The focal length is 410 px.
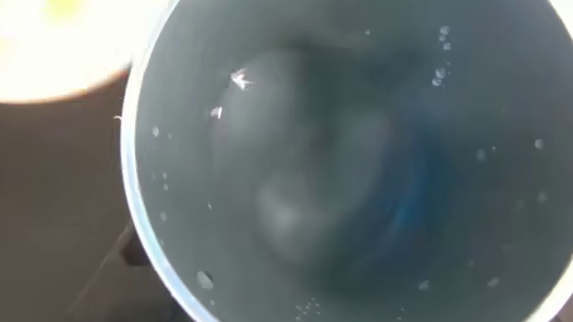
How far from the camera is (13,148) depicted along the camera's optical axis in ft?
0.615

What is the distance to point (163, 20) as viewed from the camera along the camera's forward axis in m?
0.065

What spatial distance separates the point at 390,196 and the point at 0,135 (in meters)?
0.168

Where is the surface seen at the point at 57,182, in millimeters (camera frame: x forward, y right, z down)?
(201, -110, 10)

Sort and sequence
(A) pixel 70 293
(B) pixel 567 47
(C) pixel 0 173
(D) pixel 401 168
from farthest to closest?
1. (A) pixel 70 293
2. (C) pixel 0 173
3. (D) pixel 401 168
4. (B) pixel 567 47

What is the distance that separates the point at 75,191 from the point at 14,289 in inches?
2.08

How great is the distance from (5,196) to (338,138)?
0.155 metres

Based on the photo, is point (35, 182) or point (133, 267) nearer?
point (133, 267)

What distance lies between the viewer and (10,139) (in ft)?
0.610

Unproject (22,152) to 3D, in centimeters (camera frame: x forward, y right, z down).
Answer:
(19.0, -11.9, -0.4)

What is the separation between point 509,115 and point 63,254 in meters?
0.210

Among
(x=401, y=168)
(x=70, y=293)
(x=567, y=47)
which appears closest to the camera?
(x=567, y=47)

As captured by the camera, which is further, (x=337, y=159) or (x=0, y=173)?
(x=0, y=173)

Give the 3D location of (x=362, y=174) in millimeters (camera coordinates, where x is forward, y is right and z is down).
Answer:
(137, 26, 5)

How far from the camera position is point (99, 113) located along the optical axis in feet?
0.674

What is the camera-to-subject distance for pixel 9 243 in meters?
0.194

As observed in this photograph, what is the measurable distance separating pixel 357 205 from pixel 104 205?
0.143 m

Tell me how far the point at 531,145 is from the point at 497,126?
11 millimetres

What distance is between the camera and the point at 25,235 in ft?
0.648

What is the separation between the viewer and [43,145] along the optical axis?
0.194 meters

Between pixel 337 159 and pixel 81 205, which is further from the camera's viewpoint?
pixel 81 205

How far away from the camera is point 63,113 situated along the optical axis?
19.6cm

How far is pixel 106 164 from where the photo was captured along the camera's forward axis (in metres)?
0.213
